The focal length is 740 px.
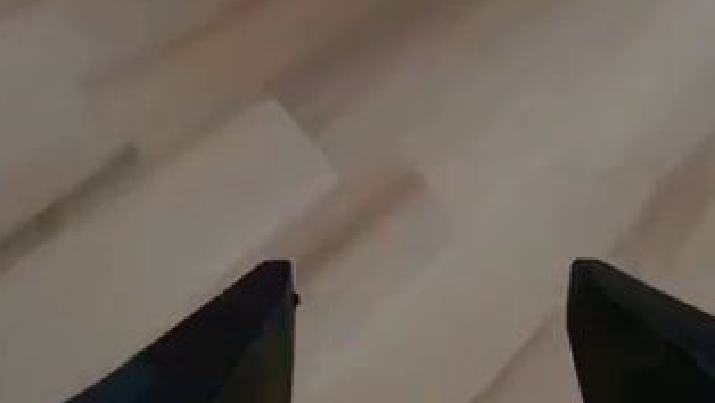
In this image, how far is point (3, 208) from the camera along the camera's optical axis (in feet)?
0.775

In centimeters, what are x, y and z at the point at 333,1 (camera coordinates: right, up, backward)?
(-0.9, 7.8, -28.3)

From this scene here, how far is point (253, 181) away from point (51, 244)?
0.227 ft

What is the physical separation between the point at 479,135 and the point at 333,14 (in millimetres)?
74

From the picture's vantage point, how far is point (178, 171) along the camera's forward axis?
255 millimetres

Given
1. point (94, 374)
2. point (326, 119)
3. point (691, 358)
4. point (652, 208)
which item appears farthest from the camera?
point (652, 208)

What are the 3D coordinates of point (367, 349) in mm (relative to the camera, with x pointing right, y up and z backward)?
(4, -52, -264)

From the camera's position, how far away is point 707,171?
1.064ft

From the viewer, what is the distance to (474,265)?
0.926 ft

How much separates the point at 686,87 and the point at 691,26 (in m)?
0.032

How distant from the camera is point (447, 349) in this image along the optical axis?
273 millimetres

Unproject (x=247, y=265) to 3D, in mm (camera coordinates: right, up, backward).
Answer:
(-38, -22, -256)

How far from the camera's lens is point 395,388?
0.265 meters

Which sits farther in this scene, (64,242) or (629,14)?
(629,14)

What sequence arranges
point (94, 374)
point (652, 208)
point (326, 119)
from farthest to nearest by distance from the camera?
point (652, 208), point (326, 119), point (94, 374)

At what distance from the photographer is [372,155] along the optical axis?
0.277 m

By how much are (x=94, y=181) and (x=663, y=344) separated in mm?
208

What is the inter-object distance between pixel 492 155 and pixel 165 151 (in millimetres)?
126

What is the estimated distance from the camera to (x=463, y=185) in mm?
287

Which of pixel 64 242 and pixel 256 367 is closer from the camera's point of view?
pixel 256 367

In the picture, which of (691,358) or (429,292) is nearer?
(691,358)

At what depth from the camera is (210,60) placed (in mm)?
264
